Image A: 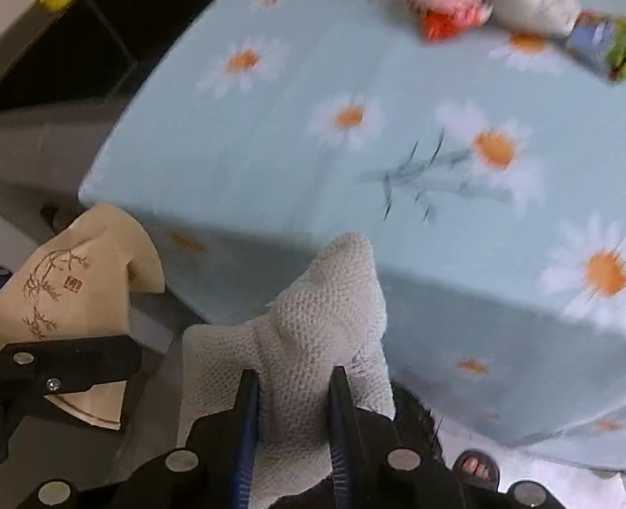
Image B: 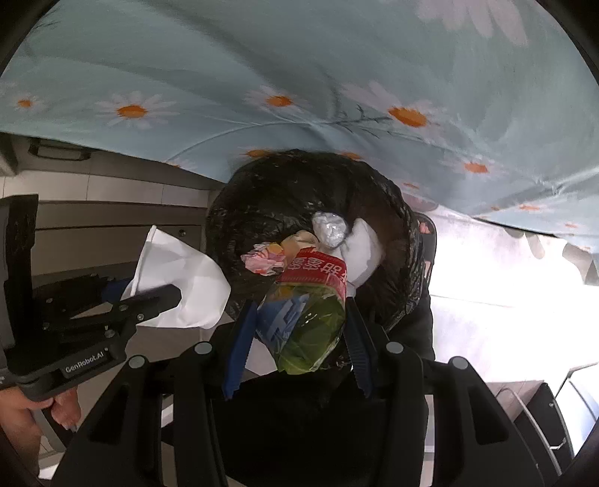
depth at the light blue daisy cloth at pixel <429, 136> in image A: 191 mm.
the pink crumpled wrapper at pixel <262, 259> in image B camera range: 323 mm.
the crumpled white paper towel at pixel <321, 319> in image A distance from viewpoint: 120 mm.
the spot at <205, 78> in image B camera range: 86 mm.
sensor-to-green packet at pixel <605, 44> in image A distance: 170 mm.
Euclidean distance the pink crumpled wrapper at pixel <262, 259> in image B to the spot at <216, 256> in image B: 66 mm.
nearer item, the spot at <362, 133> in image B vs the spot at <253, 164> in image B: The spot at <362, 133> in image B.
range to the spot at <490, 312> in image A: 164 mm.
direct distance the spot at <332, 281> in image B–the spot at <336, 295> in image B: 8 mm.
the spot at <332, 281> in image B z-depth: 115 mm.
